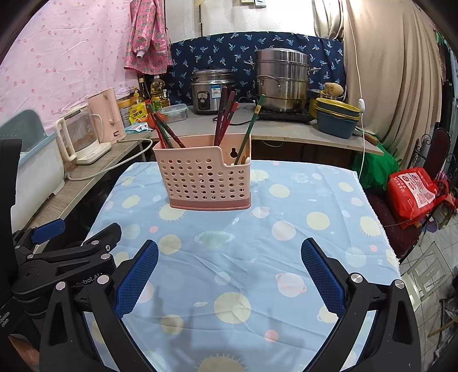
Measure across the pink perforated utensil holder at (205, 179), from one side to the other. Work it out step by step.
Real size ~ 15.8 cm
Opposite edges: (200, 135), (204, 210)
Size in pixels = sqrt((204 - 200)**2 + (210 - 135)**2) = 75 px
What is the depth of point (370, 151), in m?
0.578
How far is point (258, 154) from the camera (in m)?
0.789
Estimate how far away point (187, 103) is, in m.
1.186
